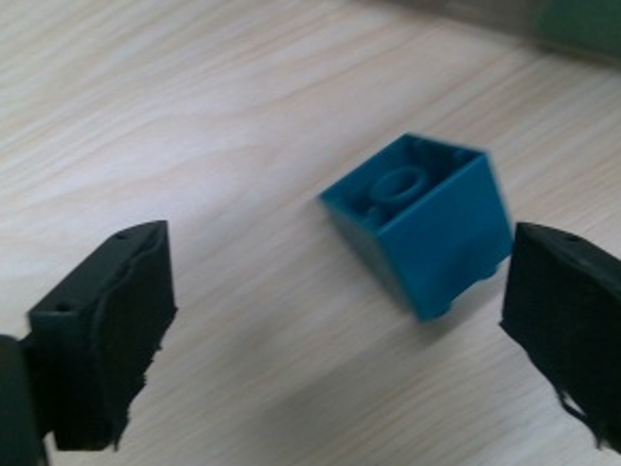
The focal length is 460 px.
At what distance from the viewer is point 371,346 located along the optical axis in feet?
0.400

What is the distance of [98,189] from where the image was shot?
136 mm

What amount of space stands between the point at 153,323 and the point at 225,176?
0.062 meters

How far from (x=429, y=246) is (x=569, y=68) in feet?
0.274

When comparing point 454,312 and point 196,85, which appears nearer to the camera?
point 454,312

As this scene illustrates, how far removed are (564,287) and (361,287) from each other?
0.056m

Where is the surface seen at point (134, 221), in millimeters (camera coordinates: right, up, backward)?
(-51, 3, -133)

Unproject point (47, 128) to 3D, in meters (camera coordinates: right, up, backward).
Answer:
(-0.083, 0.033, -0.142)

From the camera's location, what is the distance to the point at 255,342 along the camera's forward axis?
0.123m

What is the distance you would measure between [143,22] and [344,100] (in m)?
0.074

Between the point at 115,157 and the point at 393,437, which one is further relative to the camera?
the point at 115,157

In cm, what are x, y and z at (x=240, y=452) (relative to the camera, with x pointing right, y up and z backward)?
(-1.8, -5.5, -11.6)

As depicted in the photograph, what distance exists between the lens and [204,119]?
0.141m

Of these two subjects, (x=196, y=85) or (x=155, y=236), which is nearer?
(x=155, y=236)

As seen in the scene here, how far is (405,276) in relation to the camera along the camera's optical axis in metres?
0.107

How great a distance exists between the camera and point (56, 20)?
153mm

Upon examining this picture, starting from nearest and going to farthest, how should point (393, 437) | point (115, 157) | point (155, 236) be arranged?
point (155, 236) → point (393, 437) → point (115, 157)

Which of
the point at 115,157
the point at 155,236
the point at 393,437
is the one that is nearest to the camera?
the point at 155,236

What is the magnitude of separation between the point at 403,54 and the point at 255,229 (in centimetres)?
7.3

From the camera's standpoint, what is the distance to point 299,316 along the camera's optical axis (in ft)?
0.408

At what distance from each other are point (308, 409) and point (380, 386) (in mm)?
19

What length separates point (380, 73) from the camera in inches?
5.64

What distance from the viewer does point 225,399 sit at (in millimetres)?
120
